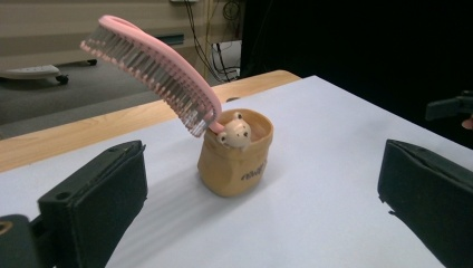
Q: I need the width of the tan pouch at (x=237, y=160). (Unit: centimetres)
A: 7 centimetres
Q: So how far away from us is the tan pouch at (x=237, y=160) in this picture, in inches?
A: 10 inches
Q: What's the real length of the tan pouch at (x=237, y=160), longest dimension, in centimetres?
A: 11 centimetres
